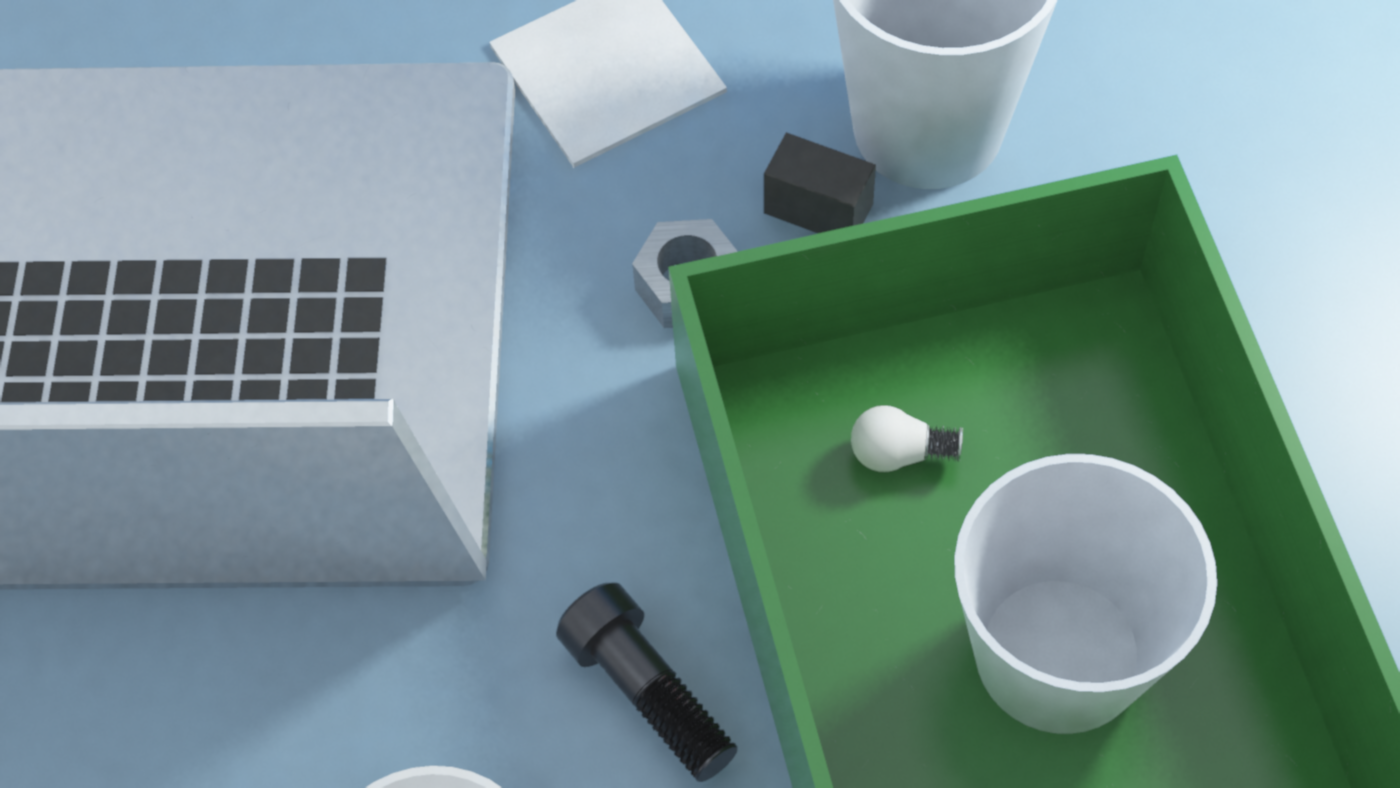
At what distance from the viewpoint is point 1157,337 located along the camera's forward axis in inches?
34.79

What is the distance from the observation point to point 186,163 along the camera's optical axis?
927 mm

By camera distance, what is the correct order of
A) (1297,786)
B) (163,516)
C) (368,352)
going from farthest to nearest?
(368,352), (1297,786), (163,516)

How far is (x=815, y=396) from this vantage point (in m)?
0.88

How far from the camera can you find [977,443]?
0.86 meters

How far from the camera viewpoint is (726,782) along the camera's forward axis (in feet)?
2.63

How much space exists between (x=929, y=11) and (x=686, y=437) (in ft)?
0.70

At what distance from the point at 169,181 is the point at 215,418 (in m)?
0.33

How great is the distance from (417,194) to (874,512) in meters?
0.23

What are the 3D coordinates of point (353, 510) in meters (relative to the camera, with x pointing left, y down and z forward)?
(0.114, 0.038, 0.723)

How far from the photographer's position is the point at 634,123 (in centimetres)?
94.1

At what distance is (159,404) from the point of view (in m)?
0.63

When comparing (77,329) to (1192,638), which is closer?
(1192,638)

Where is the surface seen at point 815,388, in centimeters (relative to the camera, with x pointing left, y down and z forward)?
(-4.6, -0.2, 87.7)

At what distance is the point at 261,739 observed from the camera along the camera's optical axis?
0.81 m

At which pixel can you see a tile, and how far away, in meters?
(606, 72), 0.955 meters

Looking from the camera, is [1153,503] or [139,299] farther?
[139,299]

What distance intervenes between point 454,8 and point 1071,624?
1.284 ft

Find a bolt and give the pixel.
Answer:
[643,676]
